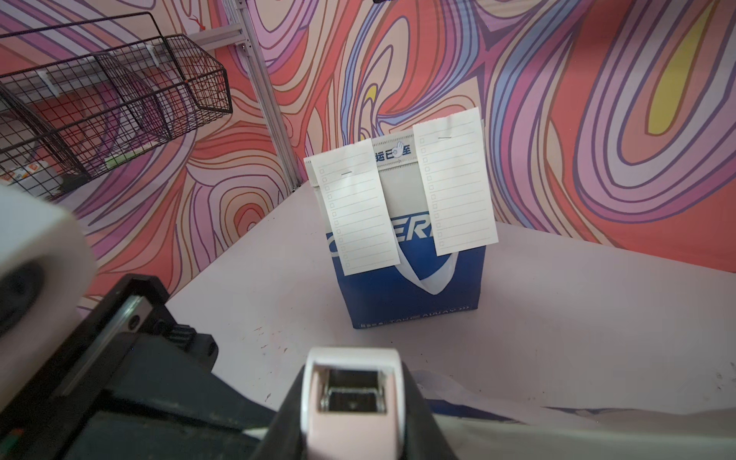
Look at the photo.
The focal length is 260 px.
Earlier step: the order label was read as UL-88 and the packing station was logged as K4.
[request] lateral offset of the small pink-and-white stapler @ <350, 360> from the gripper fingers (centimeters)?
[reply] 0.2 centimetres to the left
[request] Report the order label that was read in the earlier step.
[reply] The order label was read as UL-88.
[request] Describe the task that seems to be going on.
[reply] Paper slips seem to be getting attached to a blue and white bag.
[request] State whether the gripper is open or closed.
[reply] The gripper appears closed around a small pale object.
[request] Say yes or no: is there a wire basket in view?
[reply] Yes, at the upper left.
